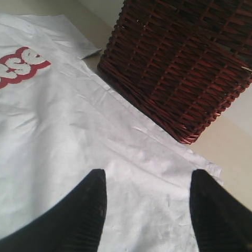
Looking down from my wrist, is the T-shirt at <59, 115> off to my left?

Yes.

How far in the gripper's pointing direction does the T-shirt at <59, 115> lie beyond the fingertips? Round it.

28 cm.

